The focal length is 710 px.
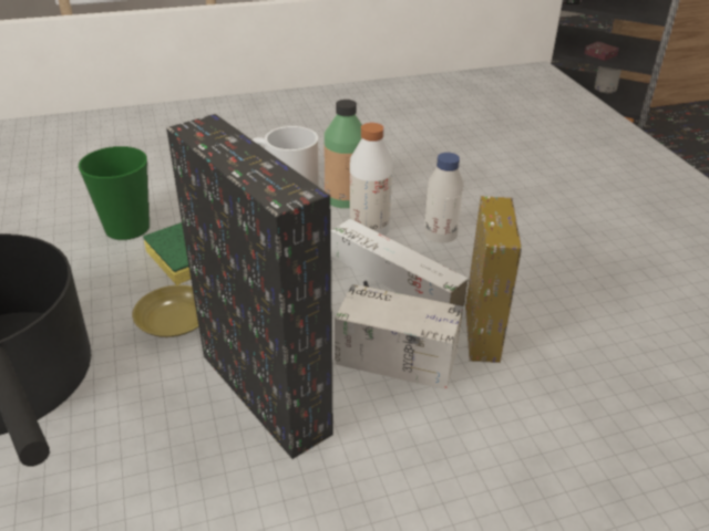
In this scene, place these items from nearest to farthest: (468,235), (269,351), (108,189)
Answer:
(269,351) → (108,189) → (468,235)

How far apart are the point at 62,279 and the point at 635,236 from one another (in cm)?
76.4

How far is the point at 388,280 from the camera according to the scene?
908mm

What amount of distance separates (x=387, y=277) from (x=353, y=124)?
0.237 meters

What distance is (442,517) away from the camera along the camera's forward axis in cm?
64.9

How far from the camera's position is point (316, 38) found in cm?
137.1

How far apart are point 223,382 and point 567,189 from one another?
636 millimetres

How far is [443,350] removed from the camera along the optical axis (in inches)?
29.16

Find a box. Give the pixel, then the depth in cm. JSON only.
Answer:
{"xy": [398, 335], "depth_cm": 74.8}

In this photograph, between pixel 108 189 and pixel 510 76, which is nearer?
pixel 108 189

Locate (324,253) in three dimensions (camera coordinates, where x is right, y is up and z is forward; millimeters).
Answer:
(-25, 9, 579)

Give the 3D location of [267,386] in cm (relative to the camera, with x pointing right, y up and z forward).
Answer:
(-8.2, -11.5, 67.7)

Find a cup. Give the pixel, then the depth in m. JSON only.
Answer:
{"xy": [119, 193], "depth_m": 0.937}

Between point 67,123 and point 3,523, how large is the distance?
824 mm

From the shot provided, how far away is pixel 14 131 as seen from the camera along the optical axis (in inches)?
49.28

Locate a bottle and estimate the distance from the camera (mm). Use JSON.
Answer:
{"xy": [371, 180], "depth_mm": 945}

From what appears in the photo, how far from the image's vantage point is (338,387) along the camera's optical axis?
0.776 metres

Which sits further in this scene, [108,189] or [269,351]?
[108,189]

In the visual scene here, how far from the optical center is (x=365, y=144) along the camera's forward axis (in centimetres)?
93.3

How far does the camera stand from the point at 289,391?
25.23 inches
